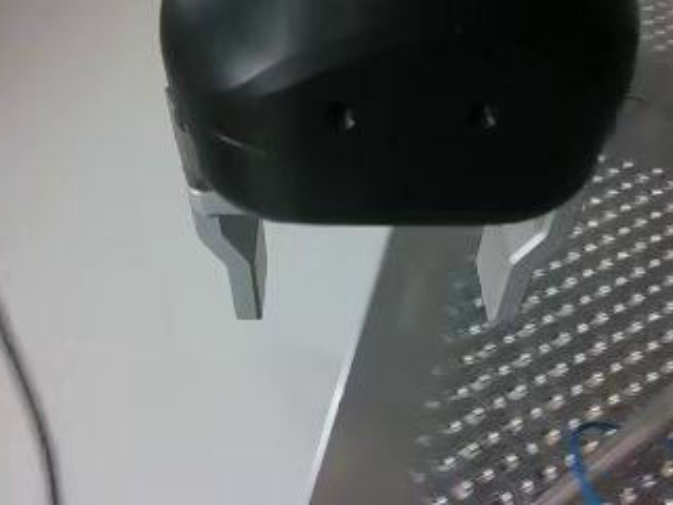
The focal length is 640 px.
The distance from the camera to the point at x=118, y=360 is 36 centimeters.
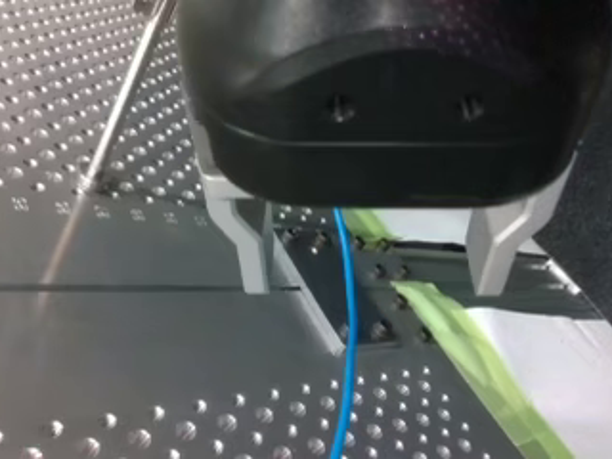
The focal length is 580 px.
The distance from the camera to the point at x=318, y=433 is 27 centimeters.
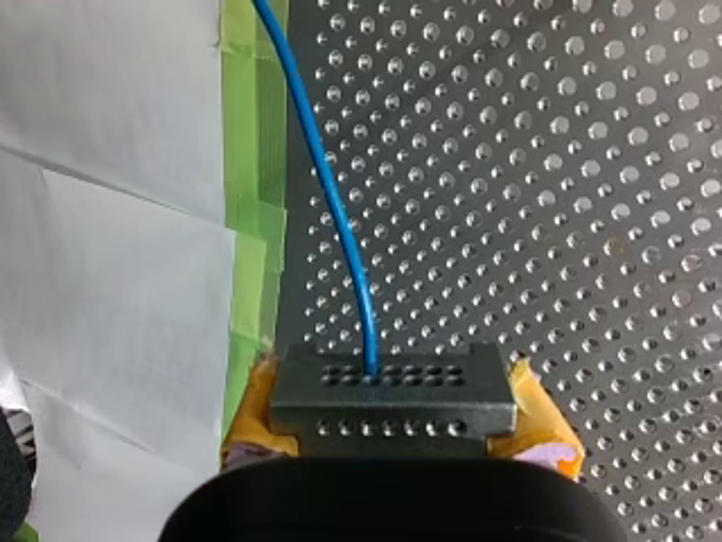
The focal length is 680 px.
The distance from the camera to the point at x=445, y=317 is 43 centimeters.
